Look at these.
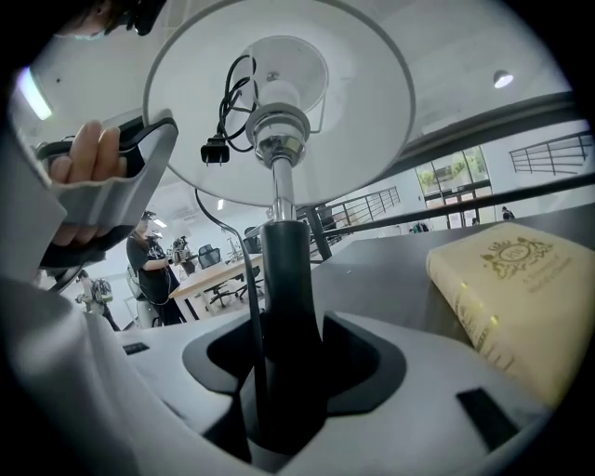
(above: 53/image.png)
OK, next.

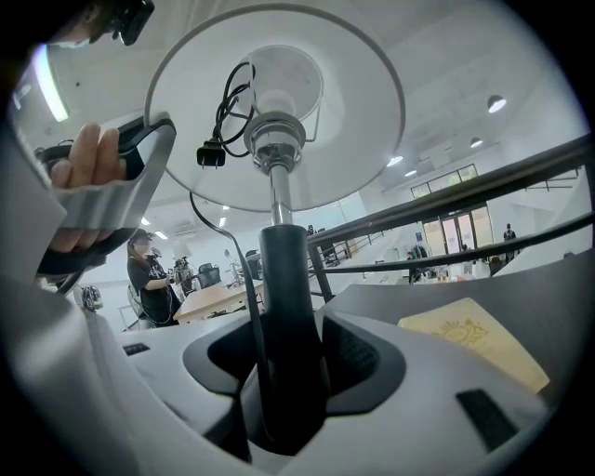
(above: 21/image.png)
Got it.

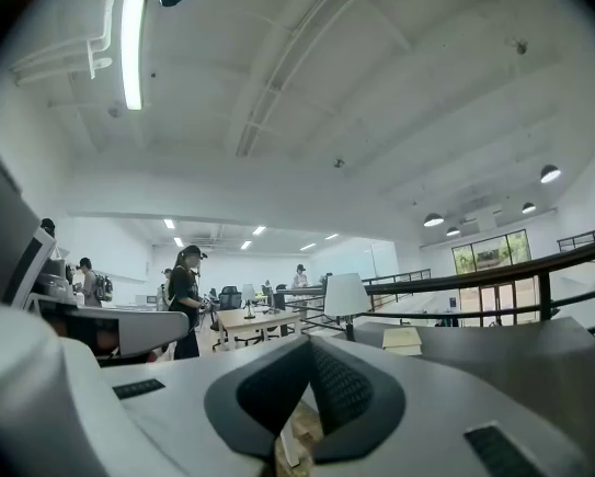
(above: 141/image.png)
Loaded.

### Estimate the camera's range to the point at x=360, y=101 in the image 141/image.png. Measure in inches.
81 in

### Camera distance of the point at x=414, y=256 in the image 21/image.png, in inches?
197 in

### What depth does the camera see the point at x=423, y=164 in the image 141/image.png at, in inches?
128 in

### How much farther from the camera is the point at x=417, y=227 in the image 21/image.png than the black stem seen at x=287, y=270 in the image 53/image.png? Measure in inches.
197 in

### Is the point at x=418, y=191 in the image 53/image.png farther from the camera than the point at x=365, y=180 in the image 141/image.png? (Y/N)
Y

